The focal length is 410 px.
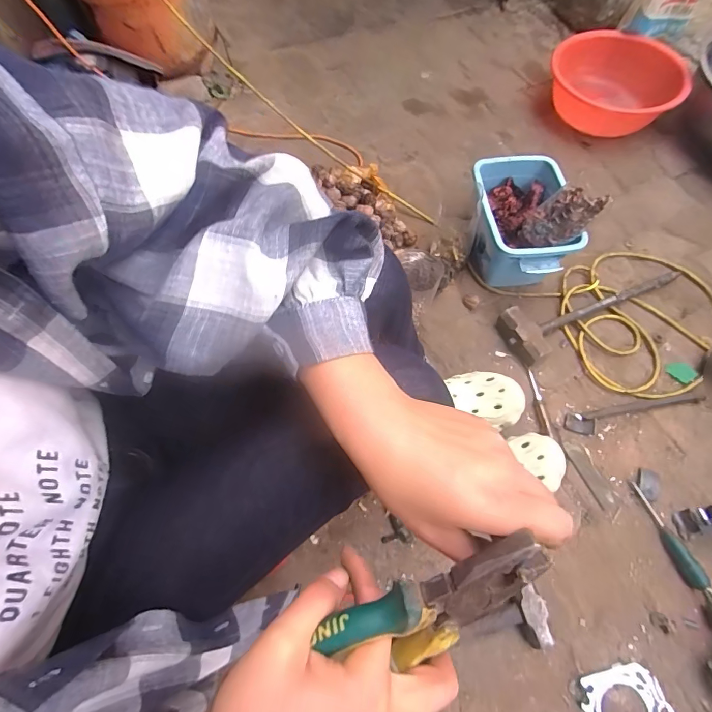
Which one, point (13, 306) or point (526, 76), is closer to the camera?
point (13, 306)

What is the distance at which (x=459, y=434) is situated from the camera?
24.5 centimetres

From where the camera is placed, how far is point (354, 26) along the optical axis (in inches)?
54.41

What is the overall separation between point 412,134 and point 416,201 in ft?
0.795

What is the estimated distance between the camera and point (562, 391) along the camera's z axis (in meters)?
0.826

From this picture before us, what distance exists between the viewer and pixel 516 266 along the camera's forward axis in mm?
833

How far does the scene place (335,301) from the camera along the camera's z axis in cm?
27.1

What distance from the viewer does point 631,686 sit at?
2.006 feet

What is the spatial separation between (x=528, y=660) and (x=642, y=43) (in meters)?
1.362

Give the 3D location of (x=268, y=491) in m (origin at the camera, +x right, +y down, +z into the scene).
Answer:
(-0.072, 0.111, 0.332)

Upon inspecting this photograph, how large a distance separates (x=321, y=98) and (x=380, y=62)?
0.823 ft

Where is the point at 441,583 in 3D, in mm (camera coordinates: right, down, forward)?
(46, 122, 219)

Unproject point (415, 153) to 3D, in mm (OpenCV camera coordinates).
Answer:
(162, -552, 1112)

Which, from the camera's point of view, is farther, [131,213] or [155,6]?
[155,6]

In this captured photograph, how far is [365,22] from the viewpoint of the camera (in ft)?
4.670

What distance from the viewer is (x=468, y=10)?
1358 mm

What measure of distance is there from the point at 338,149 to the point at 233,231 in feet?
3.338

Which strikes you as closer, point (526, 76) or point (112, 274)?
point (112, 274)

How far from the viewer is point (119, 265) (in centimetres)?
25.8

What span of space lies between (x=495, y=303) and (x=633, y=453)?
0.402 meters

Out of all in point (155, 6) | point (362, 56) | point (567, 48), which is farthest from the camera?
point (362, 56)

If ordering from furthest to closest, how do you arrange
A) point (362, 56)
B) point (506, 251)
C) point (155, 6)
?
point (362, 56) → point (155, 6) → point (506, 251)

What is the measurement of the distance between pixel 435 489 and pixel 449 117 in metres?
1.251
